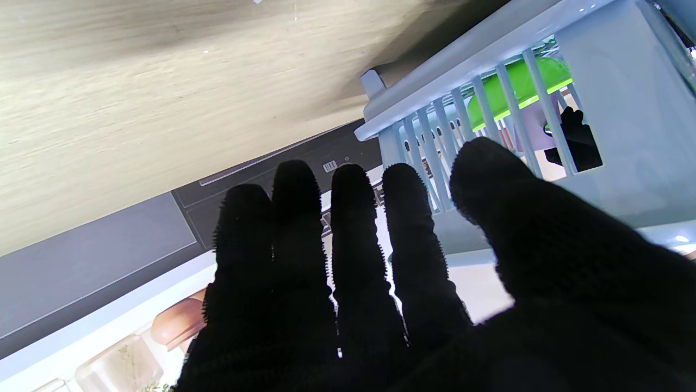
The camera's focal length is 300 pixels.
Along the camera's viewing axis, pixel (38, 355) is 37.0 centimeters out.
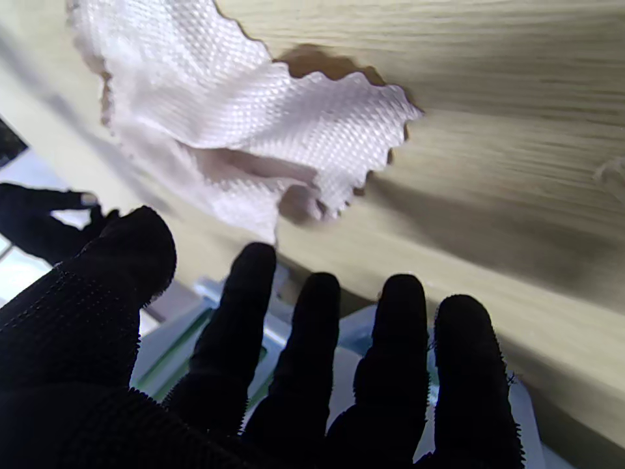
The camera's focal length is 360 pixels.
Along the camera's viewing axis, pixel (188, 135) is 19.8 centimeters out.
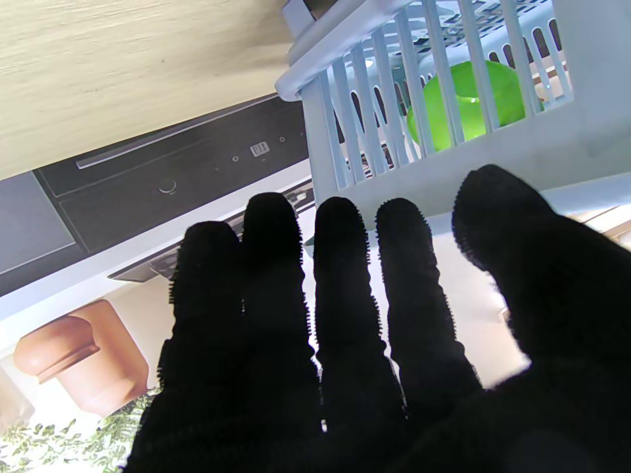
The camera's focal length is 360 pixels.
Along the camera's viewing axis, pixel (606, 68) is 13.7 centimeters out.
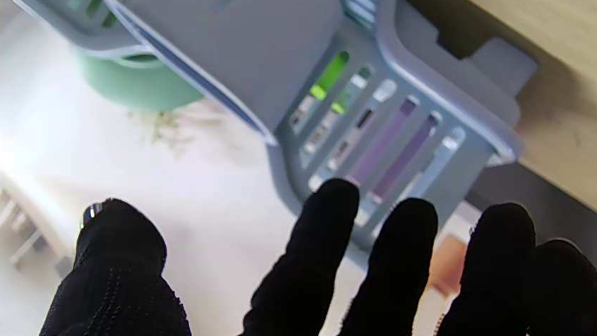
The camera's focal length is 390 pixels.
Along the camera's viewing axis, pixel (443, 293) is 60.9 centimeters out.
